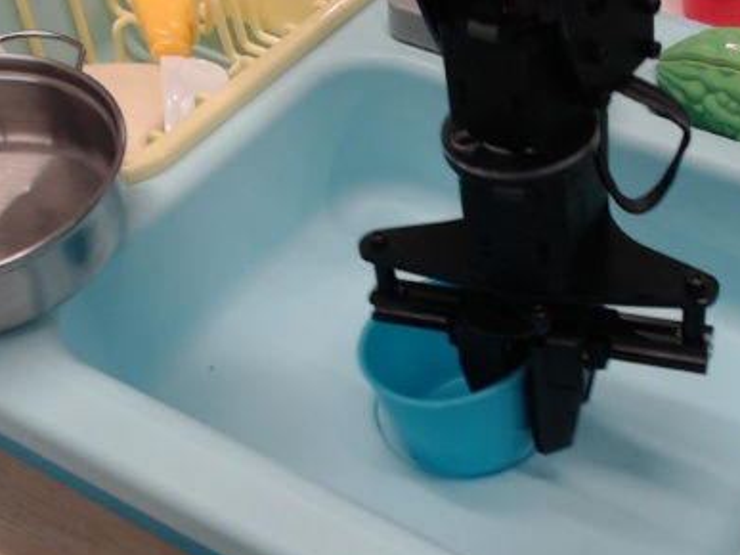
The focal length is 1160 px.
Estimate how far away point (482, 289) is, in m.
0.322
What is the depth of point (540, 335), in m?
0.336
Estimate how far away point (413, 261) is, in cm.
33.0
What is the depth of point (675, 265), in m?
0.318
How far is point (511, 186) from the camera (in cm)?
28.3
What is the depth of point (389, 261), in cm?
33.3
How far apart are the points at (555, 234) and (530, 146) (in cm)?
2.9
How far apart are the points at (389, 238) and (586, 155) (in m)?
0.076
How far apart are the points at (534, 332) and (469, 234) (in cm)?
4.1
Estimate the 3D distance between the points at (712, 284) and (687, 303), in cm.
1.0
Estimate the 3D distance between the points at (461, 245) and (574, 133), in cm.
5.7
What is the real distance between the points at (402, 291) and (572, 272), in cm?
5.9
